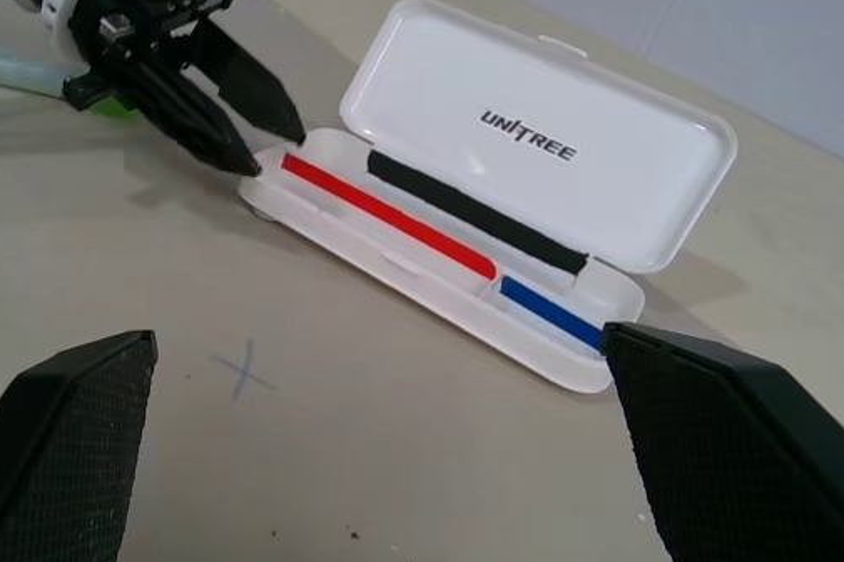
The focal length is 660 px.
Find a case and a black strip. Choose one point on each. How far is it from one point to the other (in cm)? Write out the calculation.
Case: pixel (510, 178), depth ~ 32.9 cm
Black strip: pixel (450, 201), depth ~ 33.6 cm
Gap in the image plane ~ 3.1 cm
Depth gap = 33.6 - 32.9 = 0.7 cm
Distance = sqrt(gap in the image plane**2 + depth gap**2) = sqrt(3.1**2 + 0.7**2) = 3.2 cm
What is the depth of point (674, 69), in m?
0.711
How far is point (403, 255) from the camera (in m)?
0.301
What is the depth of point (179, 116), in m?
0.287
